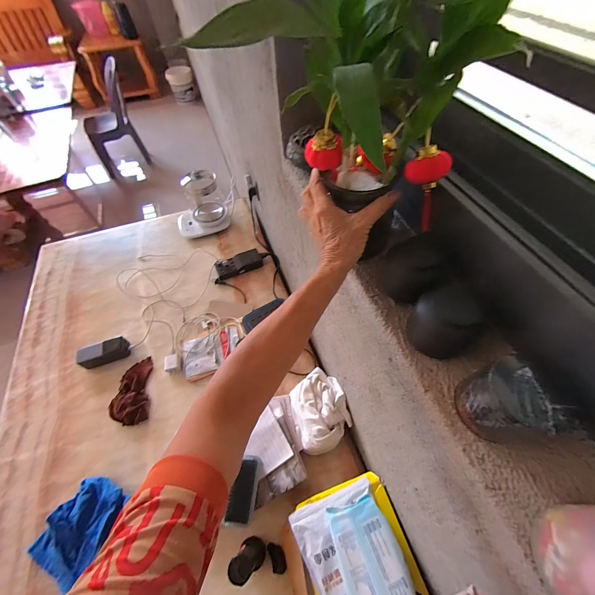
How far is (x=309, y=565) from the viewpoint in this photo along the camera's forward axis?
49.0cm

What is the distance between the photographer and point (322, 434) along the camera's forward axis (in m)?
0.634

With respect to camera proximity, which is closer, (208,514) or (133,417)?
(208,514)

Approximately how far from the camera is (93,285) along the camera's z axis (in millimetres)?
1007

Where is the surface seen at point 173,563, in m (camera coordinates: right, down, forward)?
(-0.070, 0.150, 0.154)

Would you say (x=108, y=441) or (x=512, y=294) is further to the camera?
(x=108, y=441)

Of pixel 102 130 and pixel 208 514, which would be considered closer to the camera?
pixel 208 514

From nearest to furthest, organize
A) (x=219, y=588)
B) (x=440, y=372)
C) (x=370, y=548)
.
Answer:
1. (x=440, y=372)
2. (x=370, y=548)
3. (x=219, y=588)

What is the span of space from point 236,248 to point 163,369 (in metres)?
0.519

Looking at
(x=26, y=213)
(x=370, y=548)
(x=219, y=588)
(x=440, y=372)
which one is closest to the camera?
(x=440, y=372)

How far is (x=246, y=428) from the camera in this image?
0.809 feet

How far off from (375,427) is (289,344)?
0.336 metres

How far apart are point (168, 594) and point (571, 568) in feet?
0.845

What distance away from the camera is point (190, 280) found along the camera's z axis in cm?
98.0

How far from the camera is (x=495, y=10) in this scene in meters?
0.190

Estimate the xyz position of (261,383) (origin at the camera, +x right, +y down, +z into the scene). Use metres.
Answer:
(-0.034, 0.081, 0.258)

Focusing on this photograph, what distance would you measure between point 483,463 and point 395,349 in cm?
13.1

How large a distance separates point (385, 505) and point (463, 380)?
400 millimetres

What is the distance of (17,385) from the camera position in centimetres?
78.7

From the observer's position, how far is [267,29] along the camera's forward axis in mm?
192

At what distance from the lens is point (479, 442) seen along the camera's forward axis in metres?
0.265

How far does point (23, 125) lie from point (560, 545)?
295.7 centimetres

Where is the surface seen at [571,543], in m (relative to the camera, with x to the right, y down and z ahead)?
(0.189, 0.170, 0.189)
